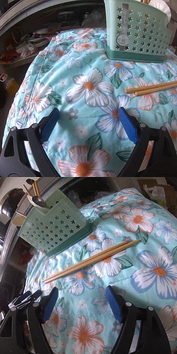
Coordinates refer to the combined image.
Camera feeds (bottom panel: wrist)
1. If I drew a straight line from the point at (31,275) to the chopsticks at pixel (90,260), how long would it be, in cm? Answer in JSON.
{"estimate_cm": 28.1}
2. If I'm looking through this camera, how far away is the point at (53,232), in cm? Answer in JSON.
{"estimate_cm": 17.9}
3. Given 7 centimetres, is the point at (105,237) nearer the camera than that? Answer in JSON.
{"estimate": false}
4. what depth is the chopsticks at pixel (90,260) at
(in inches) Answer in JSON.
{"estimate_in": 5.7}
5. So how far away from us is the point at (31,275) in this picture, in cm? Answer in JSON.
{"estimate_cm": 28.5}
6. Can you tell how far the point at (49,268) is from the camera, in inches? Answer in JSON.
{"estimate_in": 9.1}
